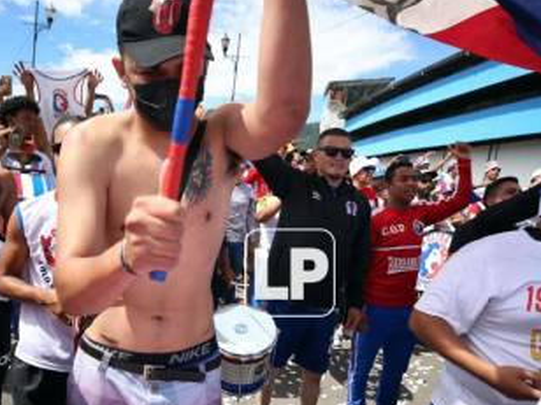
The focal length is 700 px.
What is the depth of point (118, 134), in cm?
143.4
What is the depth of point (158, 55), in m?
1.267
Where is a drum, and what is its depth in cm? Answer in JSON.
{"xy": [245, 348], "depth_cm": 253.5}
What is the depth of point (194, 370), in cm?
146.6
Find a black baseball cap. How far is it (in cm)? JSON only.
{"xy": [155, 21], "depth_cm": 128.4}
